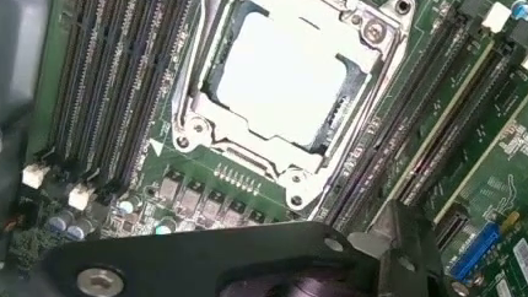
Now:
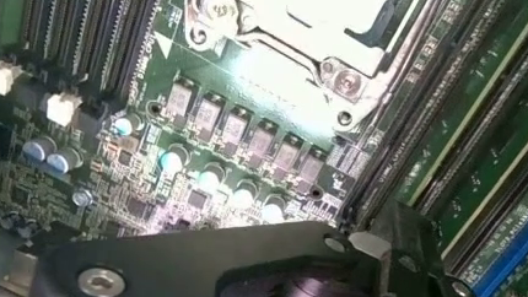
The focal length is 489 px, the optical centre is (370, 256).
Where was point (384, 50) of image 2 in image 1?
[323, 155]
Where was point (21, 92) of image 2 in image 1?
[49, 187]
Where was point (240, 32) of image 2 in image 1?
[213, 142]
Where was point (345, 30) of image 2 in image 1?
[292, 143]
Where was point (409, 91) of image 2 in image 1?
[345, 181]
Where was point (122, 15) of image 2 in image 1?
[125, 127]
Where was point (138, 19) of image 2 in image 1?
[137, 130]
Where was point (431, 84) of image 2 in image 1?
[362, 176]
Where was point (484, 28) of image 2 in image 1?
[399, 138]
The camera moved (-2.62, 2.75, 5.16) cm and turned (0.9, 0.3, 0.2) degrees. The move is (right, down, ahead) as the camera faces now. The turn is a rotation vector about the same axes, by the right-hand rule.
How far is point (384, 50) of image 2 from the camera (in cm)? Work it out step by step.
In image 1: (323, 155)
Lens distortion: small
Without the rotation = (323, 155) rotated by (-0.9, -0.3, -0.2) degrees = (320, 163)
Parallax in y = 163 - 50 = 113 px
Pixels from centre = 163 - 256 = -93 px
Depth = (focal length * move down - pixels from centre * move ahead) / parallax = (489 * 2.75 - (-93) * 5.16) / 113 = (1344.75 - (-479.88)) / 113 = 1824.63 / 113 = 16.1 cm
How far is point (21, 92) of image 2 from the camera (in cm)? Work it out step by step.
In image 1: (49, 187)
Lens distortion: too large to triangulate
Estimated depth: about 16.0 cm
